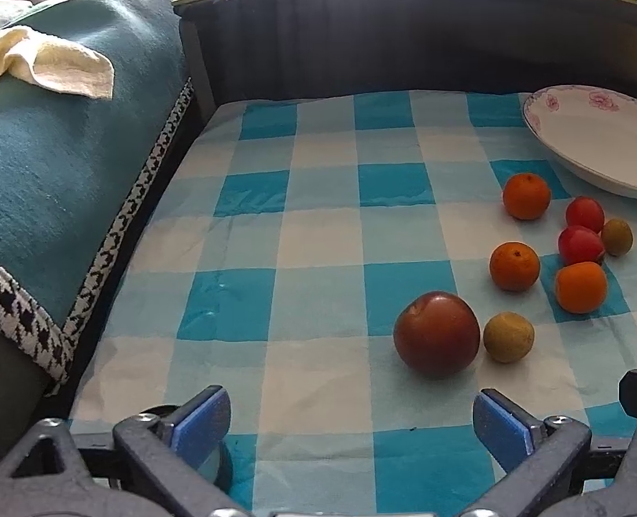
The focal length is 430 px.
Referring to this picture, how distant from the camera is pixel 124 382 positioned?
0.221 m

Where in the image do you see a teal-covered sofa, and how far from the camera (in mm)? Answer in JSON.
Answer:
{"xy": [31, 169], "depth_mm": 204}

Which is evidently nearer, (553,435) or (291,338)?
(553,435)

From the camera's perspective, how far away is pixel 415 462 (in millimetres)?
178

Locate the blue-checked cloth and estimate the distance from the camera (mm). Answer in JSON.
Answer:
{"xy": [315, 250], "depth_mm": 284}

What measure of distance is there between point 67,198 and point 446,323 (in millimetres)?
226

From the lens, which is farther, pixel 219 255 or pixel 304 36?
pixel 304 36

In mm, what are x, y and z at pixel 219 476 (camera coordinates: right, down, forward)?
(-46, 96, 171)

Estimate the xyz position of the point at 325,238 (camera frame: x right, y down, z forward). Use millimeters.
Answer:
(5, -14, 292)

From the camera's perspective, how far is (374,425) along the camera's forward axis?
7.62 inches

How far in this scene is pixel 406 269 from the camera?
0.264m

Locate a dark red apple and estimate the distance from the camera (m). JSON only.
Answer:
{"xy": [437, 333], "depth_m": 0.191}

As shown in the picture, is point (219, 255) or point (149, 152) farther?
point (149, 152)

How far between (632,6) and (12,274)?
21.57 inches

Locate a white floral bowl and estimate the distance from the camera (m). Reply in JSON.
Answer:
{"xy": [615, 146], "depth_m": 0.320}

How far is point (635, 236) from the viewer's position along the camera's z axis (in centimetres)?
25.4

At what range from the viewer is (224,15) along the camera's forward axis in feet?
1.198

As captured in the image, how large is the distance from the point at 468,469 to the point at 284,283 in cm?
15.3

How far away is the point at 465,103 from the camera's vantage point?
385 millimetres

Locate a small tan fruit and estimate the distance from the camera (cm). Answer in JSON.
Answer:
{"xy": [509, 336], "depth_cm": 19.8}

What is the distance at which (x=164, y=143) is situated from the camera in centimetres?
36.9

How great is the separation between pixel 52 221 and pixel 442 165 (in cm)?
28.8
